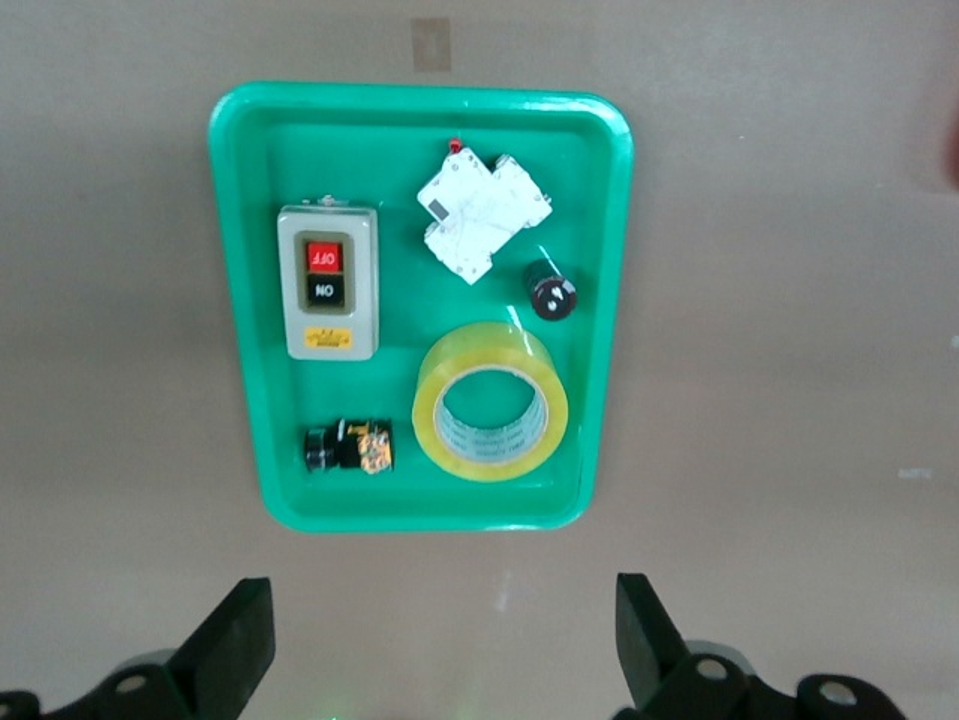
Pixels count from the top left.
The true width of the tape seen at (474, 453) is 10.8 cm.
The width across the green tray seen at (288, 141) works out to 26.1 cm.
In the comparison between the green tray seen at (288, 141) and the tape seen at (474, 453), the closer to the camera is the green tray.
